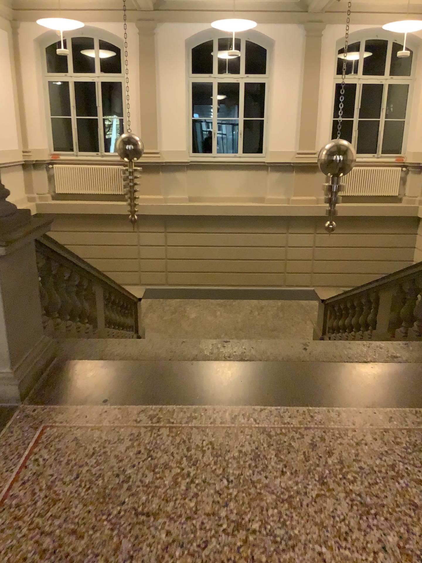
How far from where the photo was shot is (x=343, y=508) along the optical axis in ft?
5.90

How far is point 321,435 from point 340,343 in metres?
1.15

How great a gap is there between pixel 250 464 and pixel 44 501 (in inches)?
33.7

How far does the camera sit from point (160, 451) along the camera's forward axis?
2.13 metres

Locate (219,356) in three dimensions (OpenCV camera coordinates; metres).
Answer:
(0.06, 0.52, 3.02)

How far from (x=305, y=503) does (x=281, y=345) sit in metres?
1.51

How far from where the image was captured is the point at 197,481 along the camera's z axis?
1933 millimetres

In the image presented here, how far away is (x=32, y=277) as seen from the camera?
264 cm

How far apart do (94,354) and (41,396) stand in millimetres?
539

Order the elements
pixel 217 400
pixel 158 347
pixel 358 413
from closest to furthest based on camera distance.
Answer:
pixel 358 413
pixel 217 400
pixel 158 347

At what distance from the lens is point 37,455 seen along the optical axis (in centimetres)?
208

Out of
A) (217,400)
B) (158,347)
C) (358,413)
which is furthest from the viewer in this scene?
(158,347)

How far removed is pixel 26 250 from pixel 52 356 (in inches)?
31.0

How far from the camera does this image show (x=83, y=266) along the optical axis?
422 cm

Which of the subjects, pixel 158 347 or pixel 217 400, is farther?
pixel 158 347

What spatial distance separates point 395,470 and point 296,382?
811 millimetres

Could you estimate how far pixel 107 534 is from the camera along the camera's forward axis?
1673 millimetres

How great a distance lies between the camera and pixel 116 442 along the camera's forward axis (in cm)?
218

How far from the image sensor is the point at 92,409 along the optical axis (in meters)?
2.44

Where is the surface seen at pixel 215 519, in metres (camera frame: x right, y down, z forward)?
(0.02, 0.91, 1.75)

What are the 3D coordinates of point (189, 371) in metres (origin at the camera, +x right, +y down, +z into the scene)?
(-0.13, 0.58, 2.84)
